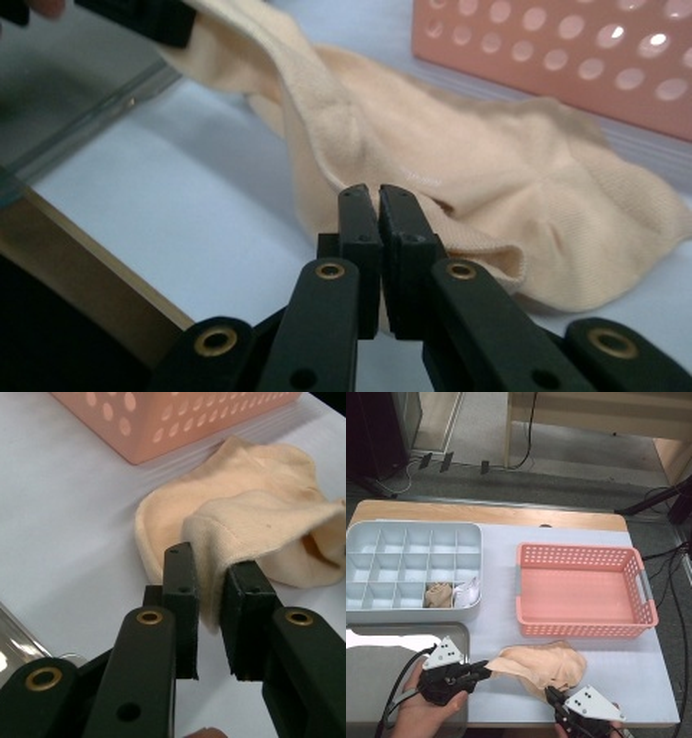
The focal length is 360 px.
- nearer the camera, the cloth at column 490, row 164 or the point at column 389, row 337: point at column 389, row 337
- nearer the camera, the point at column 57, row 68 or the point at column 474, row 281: point at column 474, row 281
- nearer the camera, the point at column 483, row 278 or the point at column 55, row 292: point at column 483, row 278
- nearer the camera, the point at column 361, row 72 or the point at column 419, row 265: point at column 419, row 265
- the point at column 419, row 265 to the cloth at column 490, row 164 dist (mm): 89
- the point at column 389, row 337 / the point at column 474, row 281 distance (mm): 52
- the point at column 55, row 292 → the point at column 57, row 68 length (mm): 152
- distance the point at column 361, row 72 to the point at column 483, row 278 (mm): 143
